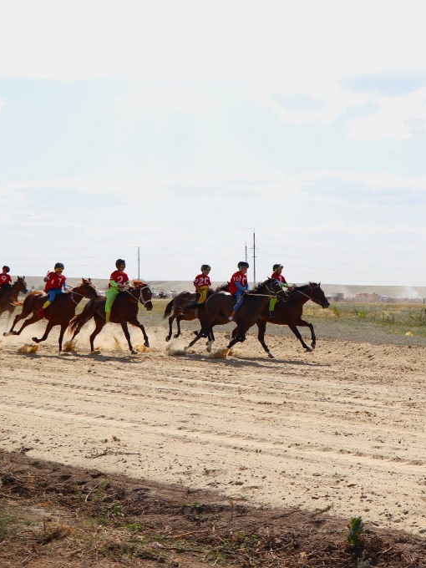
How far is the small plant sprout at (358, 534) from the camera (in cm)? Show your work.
Edge pixels: (361, 517), (351, 547)
Real size ≈ 25.7 cm
Apparent size = sqrt((361 - 351)^2 + (547 - 517)^2) = 32 px
Focal length ≈ 830 px
Depth = focal length * real size / apparent size = 830 * 25.7 / 32 = 666.6 cm
